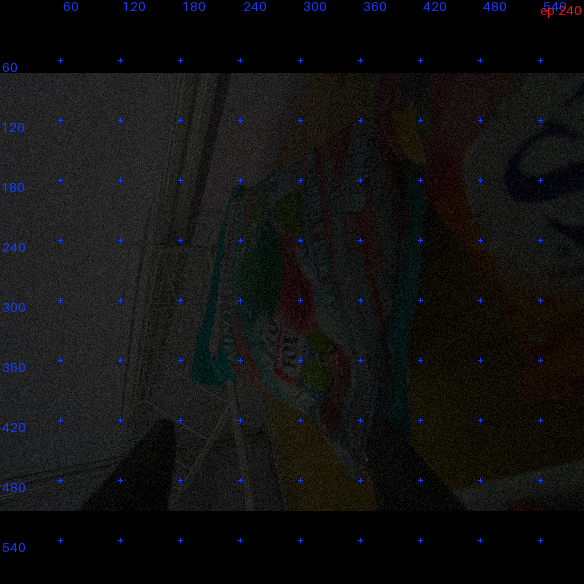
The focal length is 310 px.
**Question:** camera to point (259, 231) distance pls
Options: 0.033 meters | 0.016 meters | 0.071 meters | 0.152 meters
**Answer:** 0.152 meters

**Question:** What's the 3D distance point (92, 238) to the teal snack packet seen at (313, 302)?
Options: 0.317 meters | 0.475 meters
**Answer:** 0.317 meters

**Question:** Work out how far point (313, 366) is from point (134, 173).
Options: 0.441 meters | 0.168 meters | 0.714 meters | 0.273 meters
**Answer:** 0.273 meters

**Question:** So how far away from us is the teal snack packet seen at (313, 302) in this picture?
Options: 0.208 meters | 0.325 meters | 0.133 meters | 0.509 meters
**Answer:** 0.133 meters

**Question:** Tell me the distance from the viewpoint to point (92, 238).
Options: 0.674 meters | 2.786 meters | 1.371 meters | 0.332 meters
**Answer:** 0.332 meters

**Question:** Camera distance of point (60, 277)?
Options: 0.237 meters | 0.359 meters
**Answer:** 0.359 meters

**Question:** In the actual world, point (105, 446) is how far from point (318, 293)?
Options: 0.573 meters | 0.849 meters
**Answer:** 0.849 meters

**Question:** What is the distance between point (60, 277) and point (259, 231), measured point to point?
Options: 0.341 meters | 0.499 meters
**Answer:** 0.341 meters

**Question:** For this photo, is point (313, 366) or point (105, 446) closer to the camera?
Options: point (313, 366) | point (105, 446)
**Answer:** point (313, 366)

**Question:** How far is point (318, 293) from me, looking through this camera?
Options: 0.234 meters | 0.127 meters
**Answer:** 0.127 meters

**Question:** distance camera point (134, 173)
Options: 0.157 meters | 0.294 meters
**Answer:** 0.294 meters

